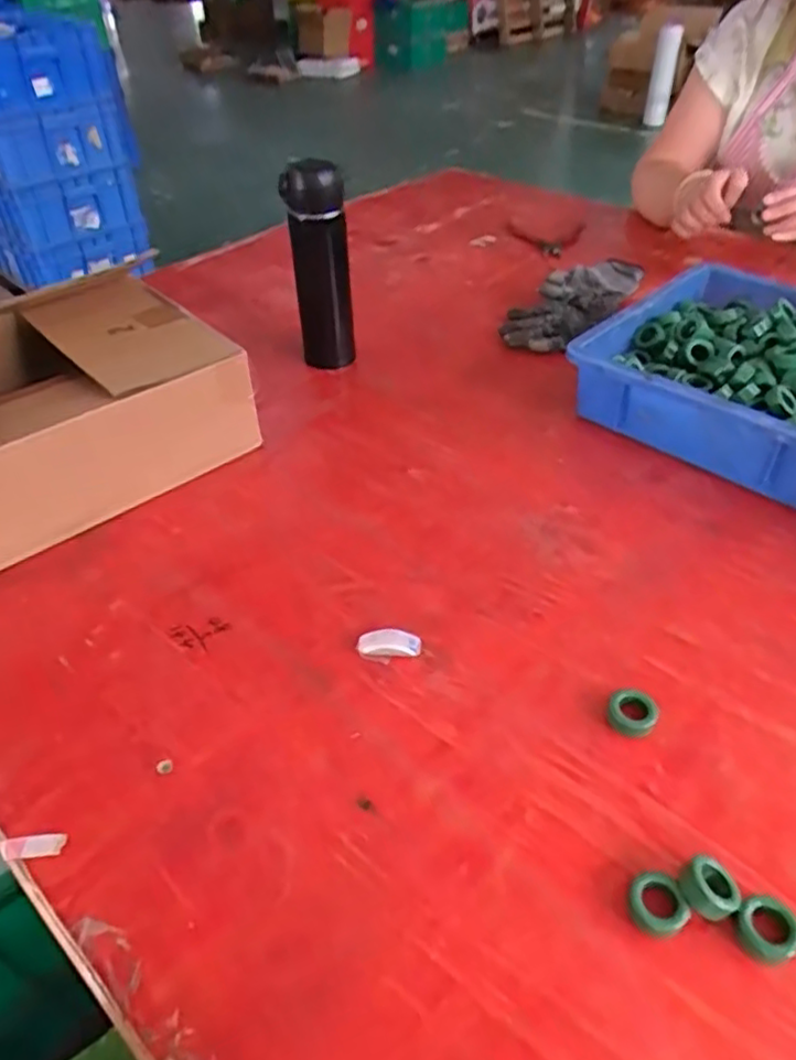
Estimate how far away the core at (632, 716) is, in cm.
47.4
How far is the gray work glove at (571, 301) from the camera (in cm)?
94.3
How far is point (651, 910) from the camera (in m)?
0.378
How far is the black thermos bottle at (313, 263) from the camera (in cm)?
78.5
